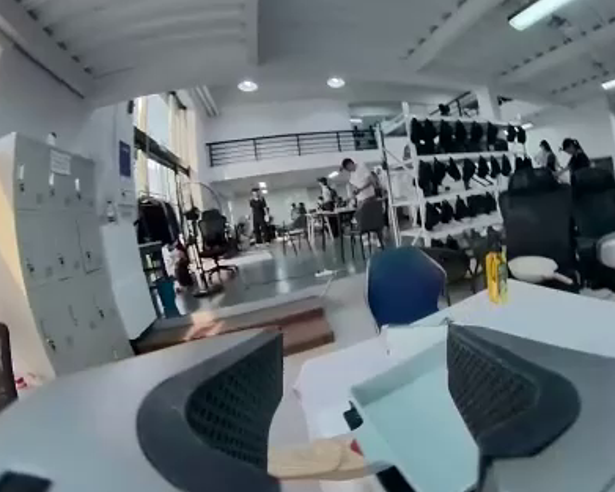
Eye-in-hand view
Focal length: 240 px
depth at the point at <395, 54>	2.18 meters
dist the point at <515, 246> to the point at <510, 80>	3.27 meters
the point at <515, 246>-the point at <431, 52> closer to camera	the point at <515, 246>
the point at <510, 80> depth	2.26 meters
